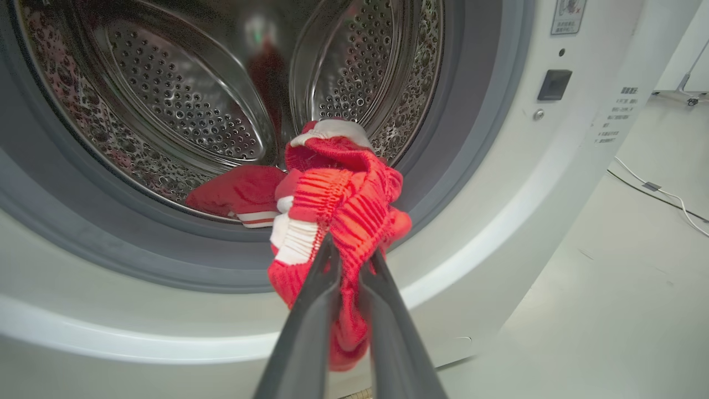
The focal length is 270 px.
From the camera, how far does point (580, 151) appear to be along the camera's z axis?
20.6 cm

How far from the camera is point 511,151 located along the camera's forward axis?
0.203 meters

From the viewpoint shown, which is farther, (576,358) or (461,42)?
(576,358)

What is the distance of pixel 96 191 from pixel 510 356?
2.172ft

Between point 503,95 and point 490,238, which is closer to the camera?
point 503,95

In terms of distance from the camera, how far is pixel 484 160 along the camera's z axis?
0.671 ft

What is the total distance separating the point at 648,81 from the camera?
0.559 feet

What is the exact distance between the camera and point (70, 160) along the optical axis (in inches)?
6.16

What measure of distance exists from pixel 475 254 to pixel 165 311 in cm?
27.8

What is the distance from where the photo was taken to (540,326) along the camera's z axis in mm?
588

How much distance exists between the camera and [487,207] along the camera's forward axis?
0.239m

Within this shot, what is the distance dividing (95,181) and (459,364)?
56.7cm

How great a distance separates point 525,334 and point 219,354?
1.955ft

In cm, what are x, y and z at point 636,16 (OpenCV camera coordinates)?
(16.8, -11.7, 14.9)

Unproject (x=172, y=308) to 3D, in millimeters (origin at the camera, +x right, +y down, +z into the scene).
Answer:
(-147, 79, 214)

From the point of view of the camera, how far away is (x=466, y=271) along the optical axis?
0.269 metres

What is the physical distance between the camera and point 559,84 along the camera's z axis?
0.570ft

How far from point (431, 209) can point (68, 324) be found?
28.5 centimetres

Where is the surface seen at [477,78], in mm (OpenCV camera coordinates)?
(83, -91, 182)

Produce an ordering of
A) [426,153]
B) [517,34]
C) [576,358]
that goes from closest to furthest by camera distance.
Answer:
[517,34] → [426,153] → [576,358]

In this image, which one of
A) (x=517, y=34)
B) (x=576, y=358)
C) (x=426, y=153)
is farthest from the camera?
(x=576, y=358)

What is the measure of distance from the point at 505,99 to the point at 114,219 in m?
0.270

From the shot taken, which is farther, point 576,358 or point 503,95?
point 576,358
